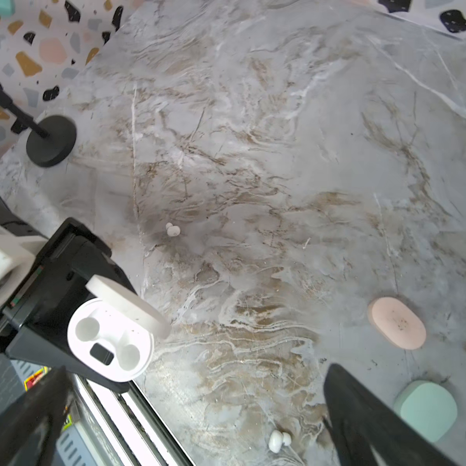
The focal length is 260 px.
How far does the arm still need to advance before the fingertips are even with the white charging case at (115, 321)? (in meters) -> About 0.073 m.
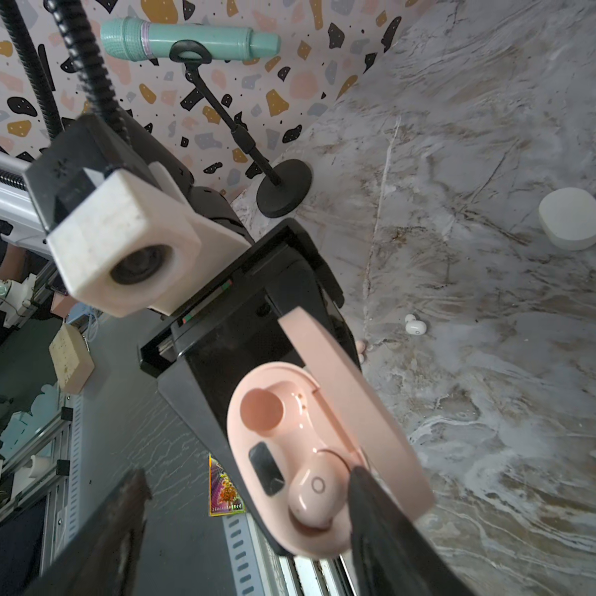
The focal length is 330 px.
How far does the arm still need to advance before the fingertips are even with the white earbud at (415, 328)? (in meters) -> About 0.261 m.
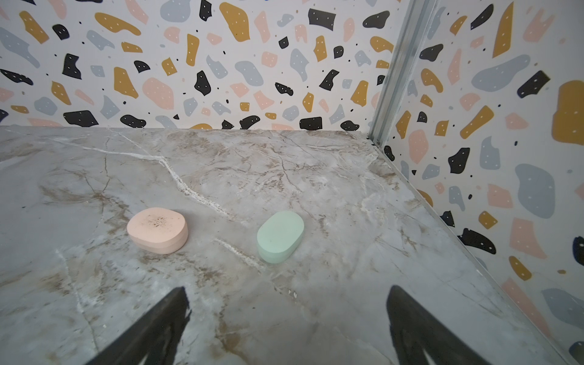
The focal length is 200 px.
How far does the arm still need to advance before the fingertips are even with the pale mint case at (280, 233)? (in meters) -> About 0.109 m.
